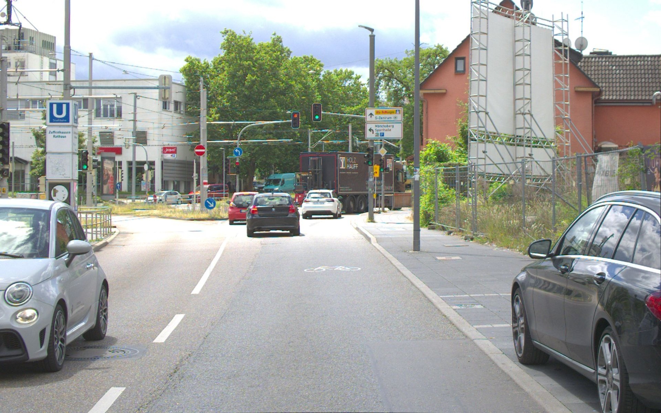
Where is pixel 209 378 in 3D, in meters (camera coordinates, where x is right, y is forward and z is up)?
(-1.02, 10.21, -1.52)

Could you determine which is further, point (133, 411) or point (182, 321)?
point (182, 321)

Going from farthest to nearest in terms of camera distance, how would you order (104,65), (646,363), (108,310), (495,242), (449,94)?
(104,65)
(449,94)
(495,242)
(108,310)
(646,363)

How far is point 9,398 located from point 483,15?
31.1m

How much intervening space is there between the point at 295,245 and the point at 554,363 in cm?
2391

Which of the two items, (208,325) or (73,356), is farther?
(208,325)

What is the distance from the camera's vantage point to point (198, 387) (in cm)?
966

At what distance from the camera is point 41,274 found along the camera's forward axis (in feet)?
33.8

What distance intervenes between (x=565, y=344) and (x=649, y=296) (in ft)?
6.81

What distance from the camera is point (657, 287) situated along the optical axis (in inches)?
260

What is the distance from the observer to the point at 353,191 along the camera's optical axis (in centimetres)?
6990

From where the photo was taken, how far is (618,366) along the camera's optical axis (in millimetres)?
7207

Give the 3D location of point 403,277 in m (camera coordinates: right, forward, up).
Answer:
(1.36, 21.24, -1.34)

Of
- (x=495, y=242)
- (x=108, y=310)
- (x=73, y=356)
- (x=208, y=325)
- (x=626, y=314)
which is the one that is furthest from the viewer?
(x=495, y=242)

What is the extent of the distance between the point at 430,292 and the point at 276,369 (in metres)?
7.35

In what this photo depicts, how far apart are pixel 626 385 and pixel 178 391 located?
3975 mm

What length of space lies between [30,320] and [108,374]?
0.87 meters

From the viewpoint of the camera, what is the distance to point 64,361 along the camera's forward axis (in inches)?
403

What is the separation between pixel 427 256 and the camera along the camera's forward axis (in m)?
26.7

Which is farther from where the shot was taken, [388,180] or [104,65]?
[104,65]

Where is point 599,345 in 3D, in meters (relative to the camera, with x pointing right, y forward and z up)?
(1.76, 7.64, -0.92)

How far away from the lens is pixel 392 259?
26585 millimetres

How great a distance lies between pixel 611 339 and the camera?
7437 mm
